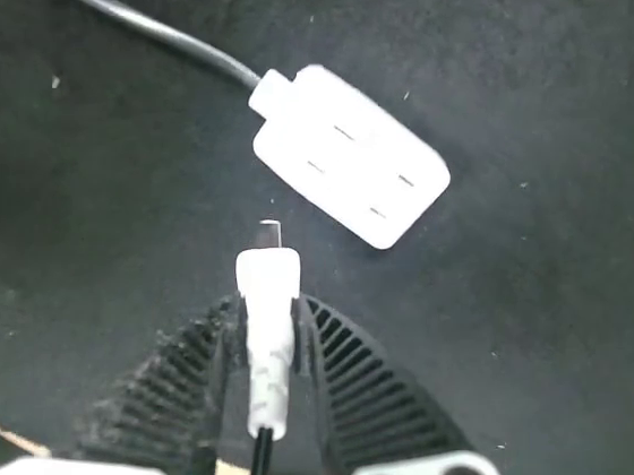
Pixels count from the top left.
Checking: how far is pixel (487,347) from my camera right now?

around 0.185 m

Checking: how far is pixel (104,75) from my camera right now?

around 0.146 m

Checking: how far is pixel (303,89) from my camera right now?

around 0.134 m

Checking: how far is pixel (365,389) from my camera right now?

around 0.097 m

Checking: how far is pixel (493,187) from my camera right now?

around 0.161 m

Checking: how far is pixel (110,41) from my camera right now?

around 0.142 m

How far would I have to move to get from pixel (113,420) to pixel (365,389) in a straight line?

around 0.045 m

